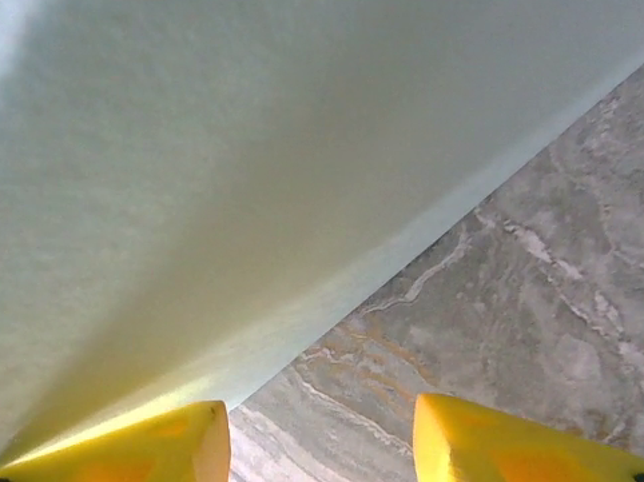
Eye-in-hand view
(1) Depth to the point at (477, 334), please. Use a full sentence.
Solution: The point at (477, 334) has a depth from the camera of 11.1 centimetres.
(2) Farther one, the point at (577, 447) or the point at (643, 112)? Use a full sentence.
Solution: For the point at (577, 447) versus the point at (643, 112), the deeper object is the point at (643, 112).
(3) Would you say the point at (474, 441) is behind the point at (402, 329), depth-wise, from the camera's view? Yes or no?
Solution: no
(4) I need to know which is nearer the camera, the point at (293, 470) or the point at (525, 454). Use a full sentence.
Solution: The point at (293, 470) and the point at (525, 454) differ in depth, and the closer of them is the point at (525, 454).
